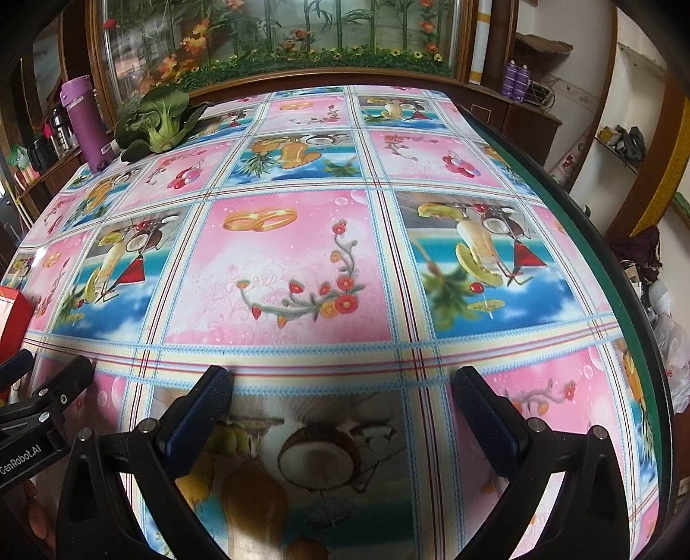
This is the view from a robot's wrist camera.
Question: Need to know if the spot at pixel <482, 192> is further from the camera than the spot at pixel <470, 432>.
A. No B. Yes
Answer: B

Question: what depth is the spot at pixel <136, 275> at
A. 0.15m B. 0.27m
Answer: A

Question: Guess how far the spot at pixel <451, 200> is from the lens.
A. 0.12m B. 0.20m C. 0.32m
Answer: B

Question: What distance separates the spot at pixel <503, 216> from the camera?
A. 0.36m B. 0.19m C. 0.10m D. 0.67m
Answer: B

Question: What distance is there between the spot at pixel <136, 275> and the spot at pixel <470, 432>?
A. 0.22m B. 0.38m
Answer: A

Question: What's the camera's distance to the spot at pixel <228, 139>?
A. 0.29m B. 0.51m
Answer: A

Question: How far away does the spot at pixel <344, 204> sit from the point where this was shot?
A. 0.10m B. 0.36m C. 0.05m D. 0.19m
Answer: D

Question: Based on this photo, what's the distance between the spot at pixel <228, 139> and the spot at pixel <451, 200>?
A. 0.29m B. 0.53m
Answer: A

